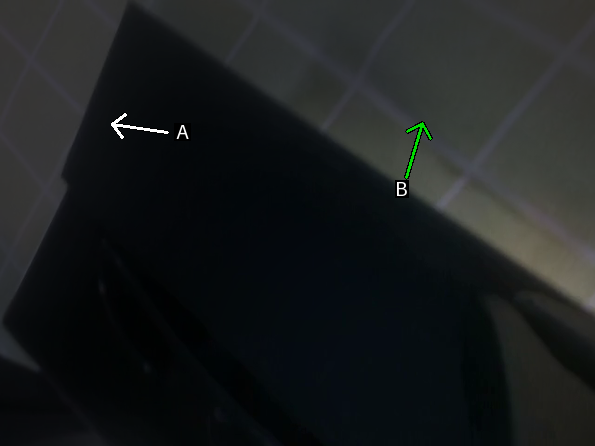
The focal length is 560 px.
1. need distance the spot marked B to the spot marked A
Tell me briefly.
Just about 4.1 inches.
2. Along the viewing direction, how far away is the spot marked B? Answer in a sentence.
It's roughly 7.0 inches from the lens.
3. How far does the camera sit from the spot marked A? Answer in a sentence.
It's 7.7 inches away.
